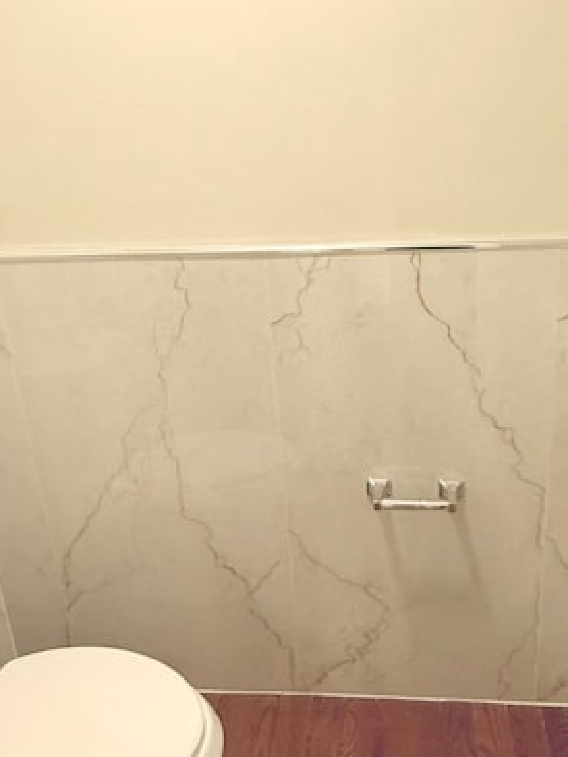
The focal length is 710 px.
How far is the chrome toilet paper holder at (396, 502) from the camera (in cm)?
148.4
